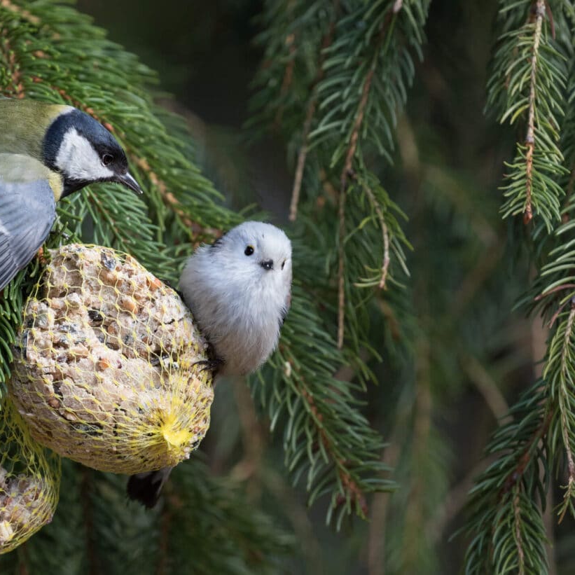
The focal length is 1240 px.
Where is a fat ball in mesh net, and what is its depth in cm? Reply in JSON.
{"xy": [110, 365], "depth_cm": 41.0}
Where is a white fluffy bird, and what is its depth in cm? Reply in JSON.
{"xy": [233, 307], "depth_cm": 44.2}
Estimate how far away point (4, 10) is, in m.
0.504
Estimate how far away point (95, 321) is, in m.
0.420
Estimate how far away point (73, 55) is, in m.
0.512
